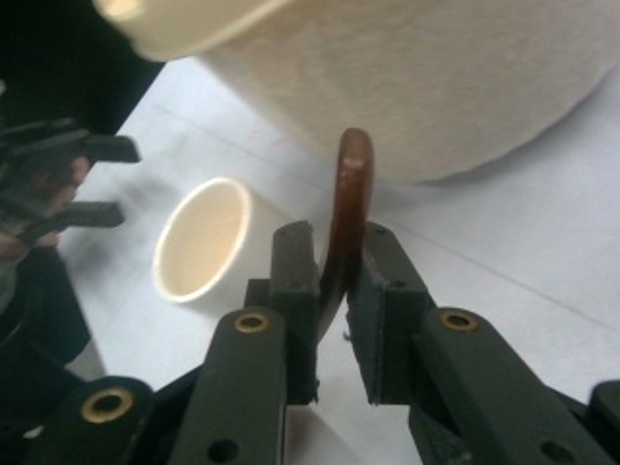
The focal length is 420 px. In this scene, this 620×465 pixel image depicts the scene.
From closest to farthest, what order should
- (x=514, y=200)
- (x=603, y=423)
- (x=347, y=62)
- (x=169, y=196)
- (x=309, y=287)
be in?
1. (x=603, y=423)
2. (x=309, y=287)
3. (x=347, y=62)
4. (x=514, y=200)
5. (x=169, y=196)

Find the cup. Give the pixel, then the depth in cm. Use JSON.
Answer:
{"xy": [202, 241], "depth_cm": 21.4}

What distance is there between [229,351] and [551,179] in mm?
163

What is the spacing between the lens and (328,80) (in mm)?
136

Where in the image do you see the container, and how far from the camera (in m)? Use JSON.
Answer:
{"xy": [423, 78], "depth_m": 0.134}

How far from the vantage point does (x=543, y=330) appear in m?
0.16

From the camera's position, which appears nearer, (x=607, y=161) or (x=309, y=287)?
(x=309, y=287)

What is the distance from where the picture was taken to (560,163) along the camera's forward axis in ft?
0.58

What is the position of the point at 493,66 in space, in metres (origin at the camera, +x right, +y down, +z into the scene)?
(0.058, -0.052, 0.135)

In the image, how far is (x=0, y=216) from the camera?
28.8 cm

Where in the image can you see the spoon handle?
(351,190)

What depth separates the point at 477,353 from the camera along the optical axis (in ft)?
0.21

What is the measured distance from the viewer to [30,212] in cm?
29.1

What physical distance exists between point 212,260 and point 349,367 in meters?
0.09

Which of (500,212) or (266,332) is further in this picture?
(500,212)

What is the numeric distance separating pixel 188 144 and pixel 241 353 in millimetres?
353

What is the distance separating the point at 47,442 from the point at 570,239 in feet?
0.57

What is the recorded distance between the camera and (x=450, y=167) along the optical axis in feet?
0.58

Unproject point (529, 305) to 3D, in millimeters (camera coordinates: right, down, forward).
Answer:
(83, 27, 162)

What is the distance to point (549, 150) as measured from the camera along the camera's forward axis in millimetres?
182
